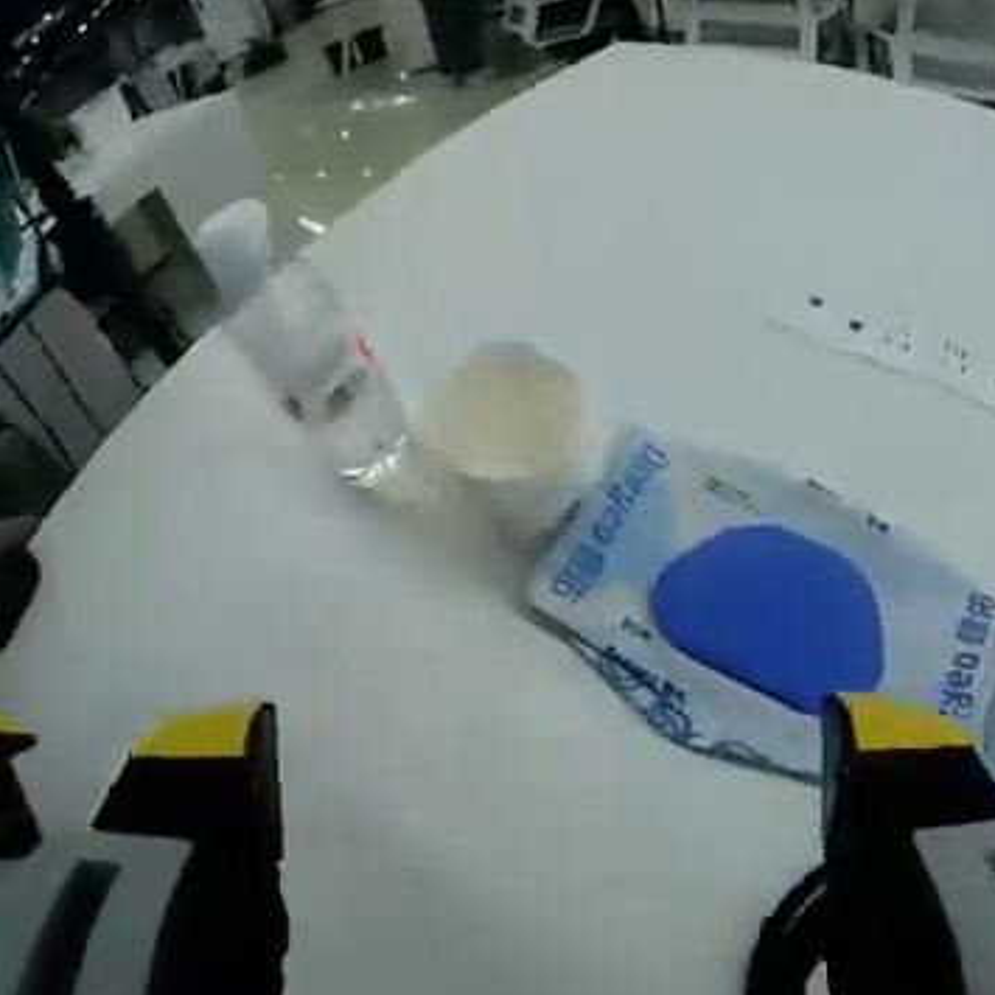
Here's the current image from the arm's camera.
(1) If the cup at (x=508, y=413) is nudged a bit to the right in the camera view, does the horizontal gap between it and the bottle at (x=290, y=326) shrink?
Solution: no
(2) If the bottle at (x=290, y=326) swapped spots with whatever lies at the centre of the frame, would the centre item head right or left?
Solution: left
